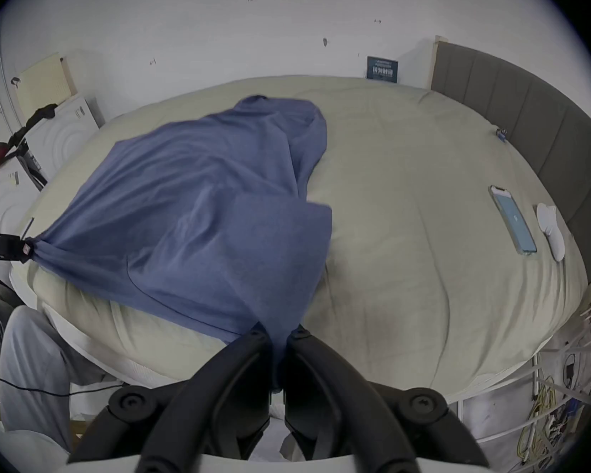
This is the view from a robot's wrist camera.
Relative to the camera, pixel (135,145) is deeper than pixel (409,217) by 153mm.
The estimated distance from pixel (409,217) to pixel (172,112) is 791mm.
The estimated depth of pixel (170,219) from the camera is 231mm.
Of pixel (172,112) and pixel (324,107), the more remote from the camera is pixel (172,112).
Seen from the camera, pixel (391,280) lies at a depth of 181mm.
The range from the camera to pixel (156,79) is 776mm.
